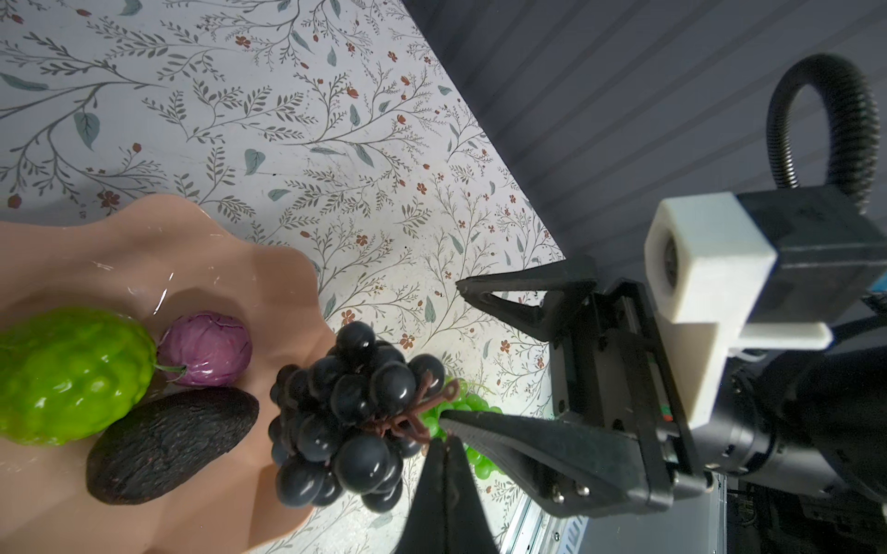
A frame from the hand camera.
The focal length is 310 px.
Turn the image upside down: which of the black avocado or the small purple fruit at (x=206, y=347) would now appear lower?
1) the small purple fruit
2) the black avocado
-> 1
Sweeping your gaze up the frame from its lower edge, which would you notice first, the small purple fruit at (x=206, y=347) or the black avocado?
1) the small purple fruit
2) the black avocado
-> 2
If the image were cropped to keep only x < width / 2, would the black avocado be cut out?
1) no
2) yes
-> 1
